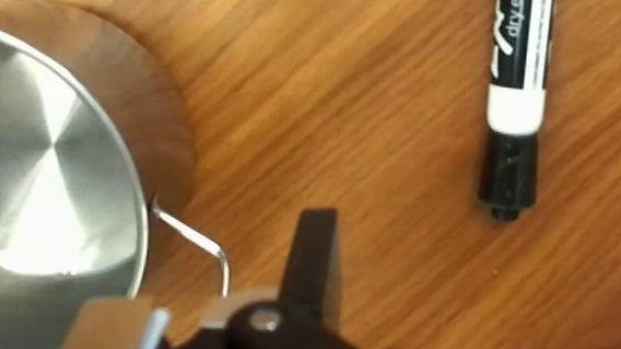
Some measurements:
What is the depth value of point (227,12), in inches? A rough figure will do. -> Point (227,12) sits 10 in from the camera.
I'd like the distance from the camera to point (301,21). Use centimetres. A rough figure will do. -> The camera sees point (301,21) at a depth of 26 cm.
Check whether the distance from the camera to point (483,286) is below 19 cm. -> No.
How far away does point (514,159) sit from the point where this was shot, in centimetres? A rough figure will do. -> Point (514,159) sits 25 cm from the camera.
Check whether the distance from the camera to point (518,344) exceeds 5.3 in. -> Yes.
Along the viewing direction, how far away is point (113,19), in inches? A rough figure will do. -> Point (113,19) has a depth from the camera of 10 in.
